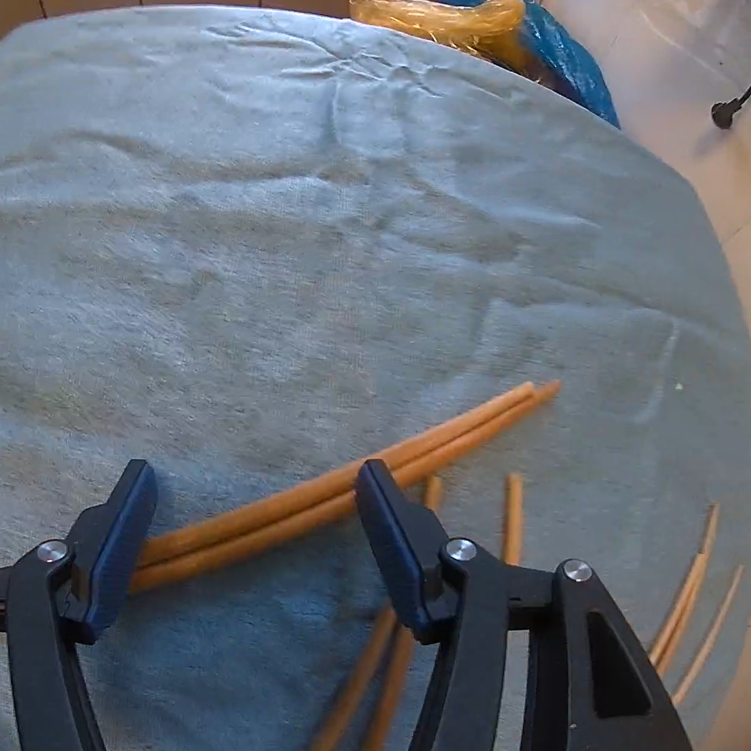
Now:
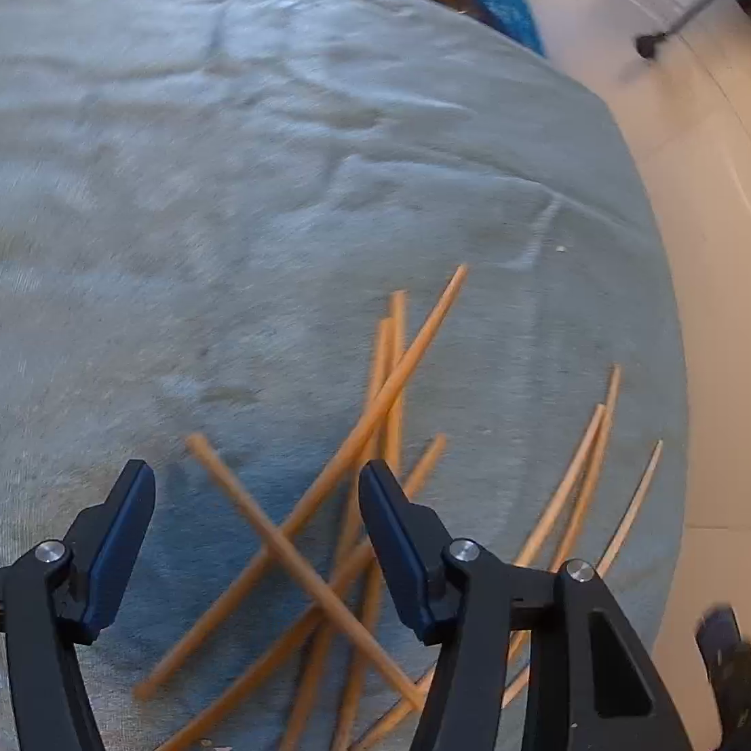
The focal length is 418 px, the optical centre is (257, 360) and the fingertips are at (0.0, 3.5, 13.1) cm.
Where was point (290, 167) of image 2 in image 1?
[437, 318]
